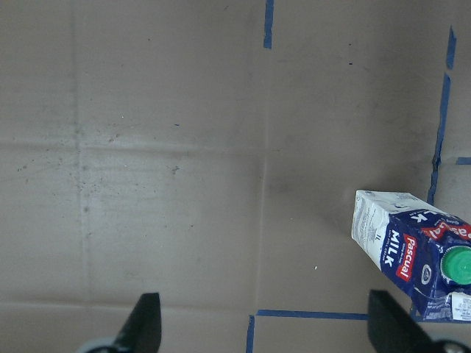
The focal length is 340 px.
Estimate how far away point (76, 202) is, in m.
0.474
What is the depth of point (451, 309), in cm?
29.7
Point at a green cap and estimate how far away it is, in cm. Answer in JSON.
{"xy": [457, 259], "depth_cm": 28.5}
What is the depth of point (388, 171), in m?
0.463
